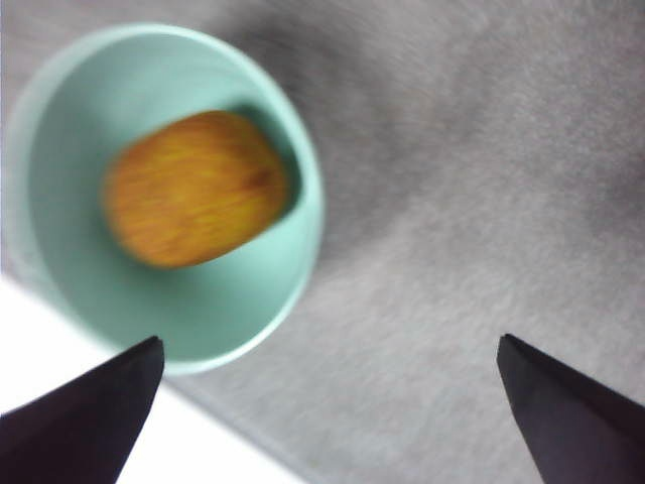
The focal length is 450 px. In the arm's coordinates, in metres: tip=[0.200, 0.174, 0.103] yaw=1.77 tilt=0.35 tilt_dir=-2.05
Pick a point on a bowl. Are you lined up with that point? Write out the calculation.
Bowl: at (128, 80)
Spot straight below the gripper: (382, 280)
Error right in the picture ≈ -0.093 m
Error up in the picture ≈ 0.081 m
Picture right, in the arm's axes = (cos(yaw), sin(yaw)) = (cos(1.77), sin(1.77)) = (-0.198, 0.980)
Picture up, in the arm's axes = (-sin(yaw), cos(yaw)) = (-0.980, -0.198)
Move = error right × picture right + error up × picture up = -0.093 × (-0.198, 0.980) + 0.081 × (-0.980, -0.198) = (-0.061, -0.107) m
Goal = tip + move = (0.200, 0.174) + (-0.061, -0.107) = (0.139, 0.067) m
Length of the move = √((-0.061)² + (-0.107)²) = 0.123 m
Lined up (within 0.02 m)? 0.123 ≥ 0.02, so no
